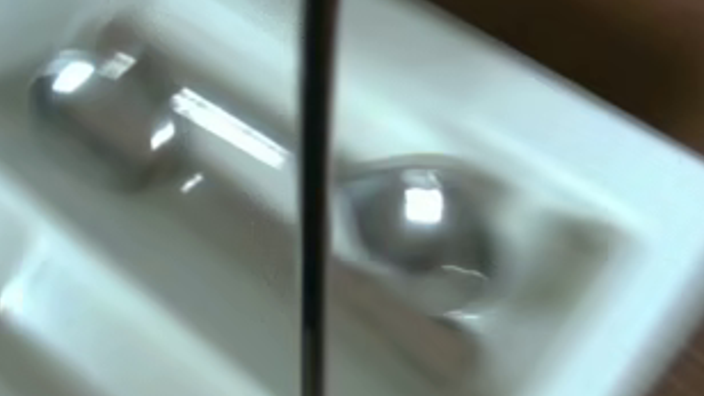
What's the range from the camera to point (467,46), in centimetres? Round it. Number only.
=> 20
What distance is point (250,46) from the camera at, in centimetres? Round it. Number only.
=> 28
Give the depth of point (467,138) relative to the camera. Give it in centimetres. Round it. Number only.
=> 25
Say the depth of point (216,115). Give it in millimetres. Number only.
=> 282
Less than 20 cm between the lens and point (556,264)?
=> Nope.
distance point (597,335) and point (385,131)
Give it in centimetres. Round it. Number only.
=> 11
